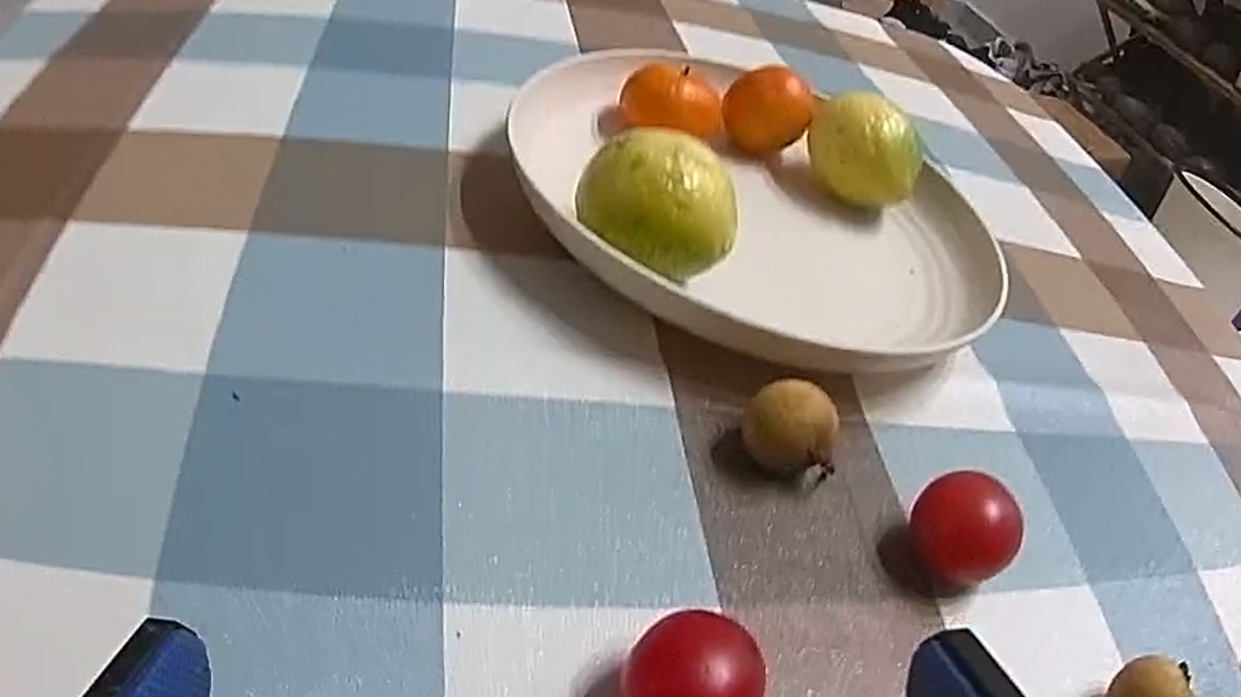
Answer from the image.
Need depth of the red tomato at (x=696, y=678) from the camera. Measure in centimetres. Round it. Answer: Approx. 15 cm.
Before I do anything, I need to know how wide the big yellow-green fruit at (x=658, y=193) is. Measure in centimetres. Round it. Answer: Approx. 5 cm.
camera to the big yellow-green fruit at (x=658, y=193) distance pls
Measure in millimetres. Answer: Approx. 233 mm.
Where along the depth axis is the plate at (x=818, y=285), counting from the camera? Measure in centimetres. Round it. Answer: Approx. 29 cm.
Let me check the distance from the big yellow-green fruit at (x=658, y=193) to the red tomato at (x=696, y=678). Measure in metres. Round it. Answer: Approx. 0.14 m.
